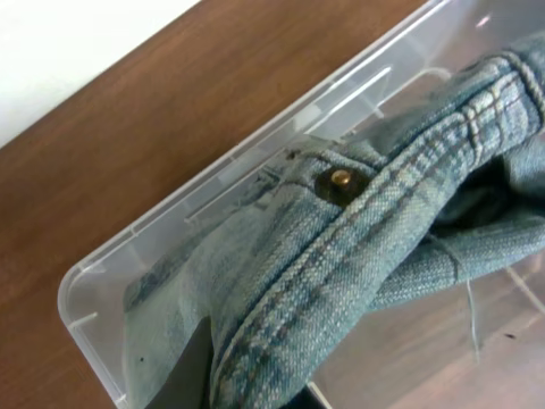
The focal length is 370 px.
> I need the actual distance from the surface at (491, 369) to the surface at (178, 375), not the on-screen one.
Roughly 0.379m in a straight line.
> Checking: how far is the surface at (178, 375) from my camera right now?
Depth: 0.063m.
> Depth to the surface at (169, 390), please.
Around 0.059m.
> distance camera the surface at (299, 44)
I'd say 0.389m.
